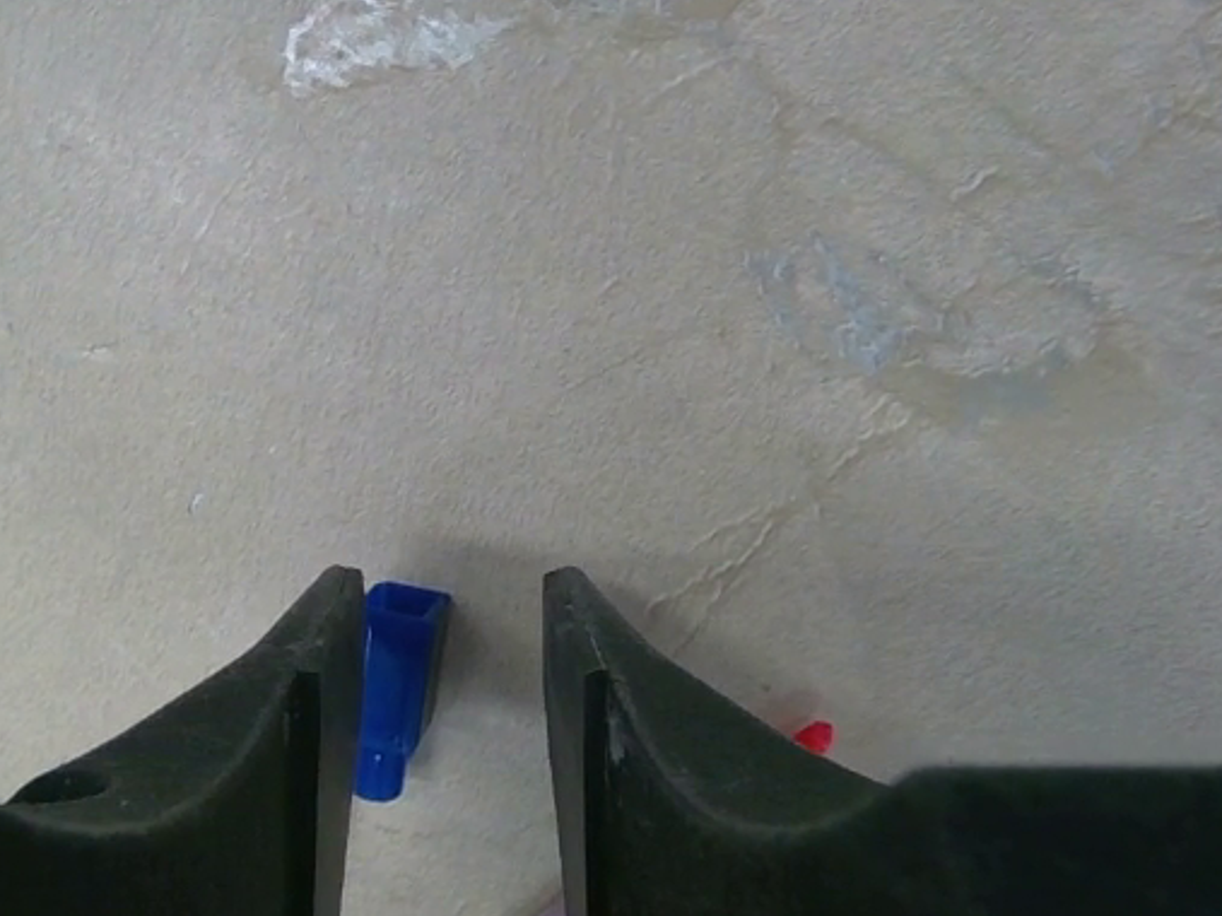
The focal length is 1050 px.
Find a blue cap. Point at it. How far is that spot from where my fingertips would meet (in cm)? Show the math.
Where the fingertips would meet: pixel (452, 590), depth ~ 15.0 cm
Blue cap: pixel (403, 608), depth ~ 16.3 cm
Ahead = object depth - fingertip depth = 16.3 - 15.0 = 1.3 cm
Right of the fingertips ~ -0.8 cm
Down from the fingertips ~ 0.4 cm
Total distance = sqrt(ahead**2 + right**2 + down**2) = sqrt(1.3**2 + (-0.8)**2 + 0.4**2) = 1.6 cm
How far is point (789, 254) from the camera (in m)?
0.145
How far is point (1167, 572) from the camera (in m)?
0.144
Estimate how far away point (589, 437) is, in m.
0.156
